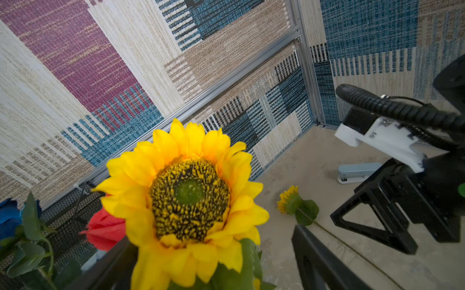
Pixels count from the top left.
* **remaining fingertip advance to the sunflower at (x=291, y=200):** 29.2 cm.
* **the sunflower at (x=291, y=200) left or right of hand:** Right.
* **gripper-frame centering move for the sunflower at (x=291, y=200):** 19.7 cm right; 27.9 cm down.
